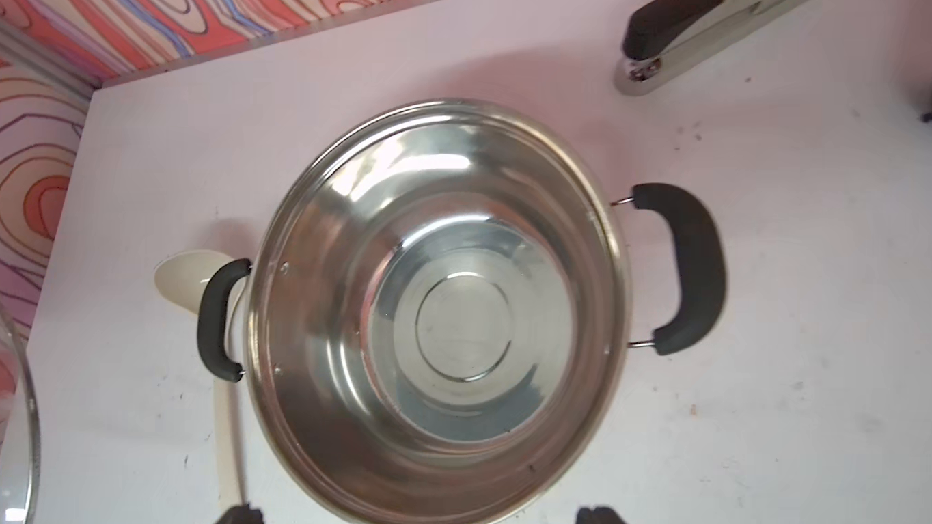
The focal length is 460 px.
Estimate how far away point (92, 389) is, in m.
0.559
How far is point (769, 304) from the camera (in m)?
0.321
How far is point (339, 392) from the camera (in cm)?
38.3
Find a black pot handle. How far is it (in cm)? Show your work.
Position in the image: (211, 322)
Endpoints: (218, 377), (226, 263)
Apparent size = √((226 - 218)² + (377 - 263)²) = 114 px
Real size ≈ 8.2 cm
Distance from the camera = focal length × real size / apparent size = 460 × 8.2 / 114 = 33.1 cm
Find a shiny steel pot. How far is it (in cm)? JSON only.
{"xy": [439, 309], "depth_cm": 41.2}
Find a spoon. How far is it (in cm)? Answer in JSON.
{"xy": [184, 271], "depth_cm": 52.2}
